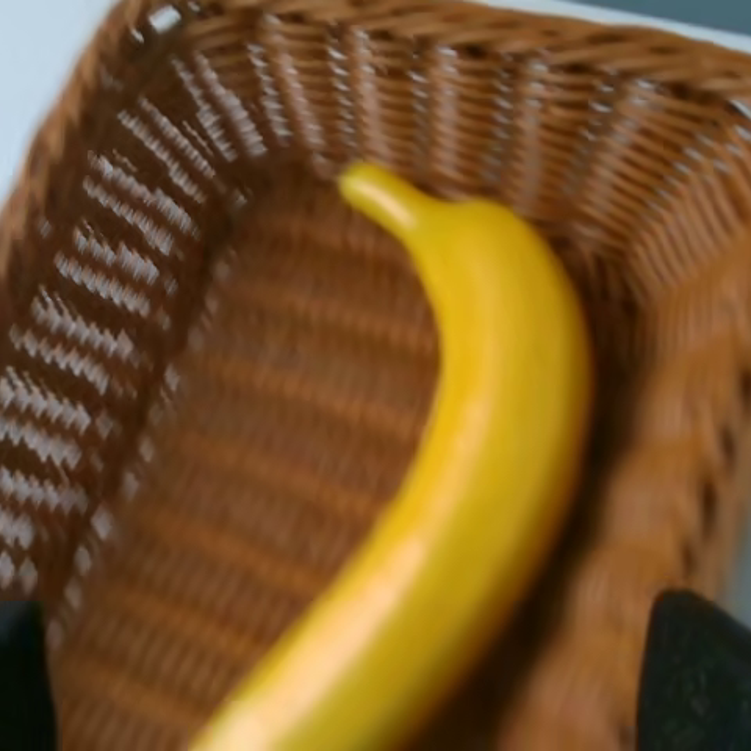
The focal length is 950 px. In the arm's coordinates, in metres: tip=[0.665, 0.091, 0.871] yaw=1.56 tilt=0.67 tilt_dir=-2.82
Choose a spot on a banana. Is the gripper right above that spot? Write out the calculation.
Banana: at (423, 598)
Where the gripper would land: (426, 611)
Gap right in the picture ≈ -0.001 m
Gap up in the picture ≈ 0.003 m
Picture right, in the arm's axes = (cos(yaw), sin(yaw)) = (cos(1.56), sin(1.56)) = (0.011, 1.000)
Picture up, in the arm's axes = (-sin(yaw), cos(yaw)) = (-1.000, 0.011)
Move = gap right × picture right + gap up × picture up = -0.001 × (0.011, 1.000) + 0.003 × (-1.000, 0.011) = (-0.003, -0.001) m
Target = tip + move = (0.665, 0.091) + (-0.003, -0.001) = (0.662, 0.090) m
Length of the move = √((-0.003)² + (-0.001)²) = 0.003 m
Lined up (within 0.02 m)? 0.003 < 0.02, so yes
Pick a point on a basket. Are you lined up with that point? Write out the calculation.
Basket: at (154, 429)
Where the gripper would land: (426, 611)
Gap right in the picture ≈ -0.092 m
Gap up in the picture ≈ 0.057 m
Picture right, in the arm's axes = (cos(yaw), sin(yaw)) = (cos(1.56), sin(1.56)) = (0.011, 1.000)
Picture up, in the arm's axes = (-sin(yaw), cos(yaw)) = (-1.000, 0.011)
Move = gap right × picture right + gap up × picture up = -0.092 × (0.011, 1.000) + 0.057 × (-1.000, 0.011) = (-0.058, -0.091) m
Target = tip + move = (0.665, 0.091) + (-0.058, -0.091) = (0.607, 0.000) m
Length of the move = √((-0.058)² + (-0.091)²) = 0.108 m
Lined up (within 0.02 m)? 0.108 ≥ 0.02, so no
